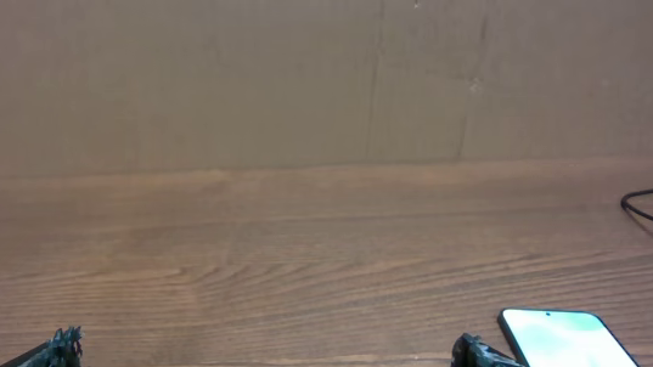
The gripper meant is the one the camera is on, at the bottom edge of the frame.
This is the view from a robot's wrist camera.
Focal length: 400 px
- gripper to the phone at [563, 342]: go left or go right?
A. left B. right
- B
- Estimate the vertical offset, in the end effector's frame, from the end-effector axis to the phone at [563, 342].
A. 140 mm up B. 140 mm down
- B
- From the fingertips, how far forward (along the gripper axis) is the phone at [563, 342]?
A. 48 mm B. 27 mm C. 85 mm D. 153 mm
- D
